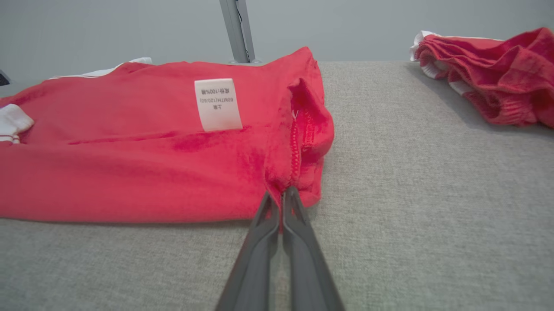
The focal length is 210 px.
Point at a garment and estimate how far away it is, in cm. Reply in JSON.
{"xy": [285, 181], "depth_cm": 10.4}
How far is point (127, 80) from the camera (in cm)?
25.1
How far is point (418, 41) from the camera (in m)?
0.245
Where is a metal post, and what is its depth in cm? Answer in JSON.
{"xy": [236, 30], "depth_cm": 56.8}
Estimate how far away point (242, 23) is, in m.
0.549
